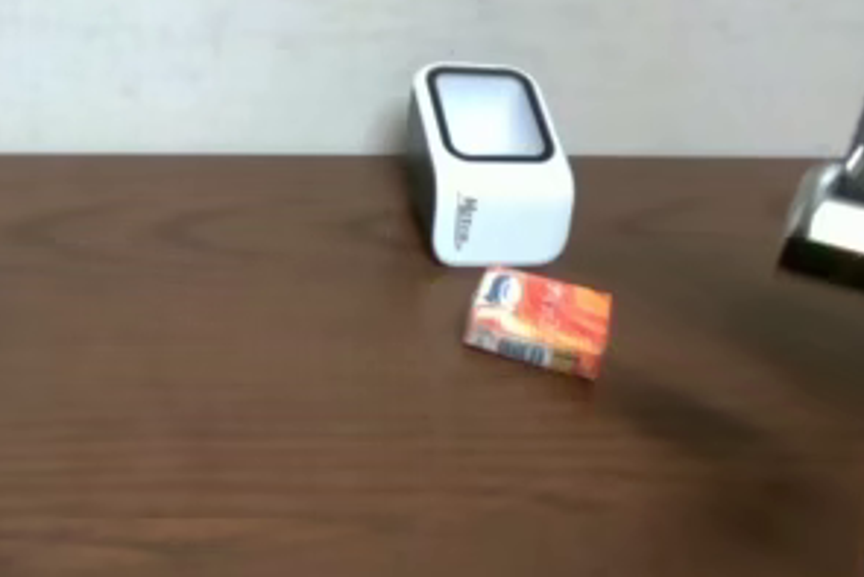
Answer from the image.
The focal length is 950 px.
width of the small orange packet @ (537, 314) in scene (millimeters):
75
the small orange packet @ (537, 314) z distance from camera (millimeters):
519
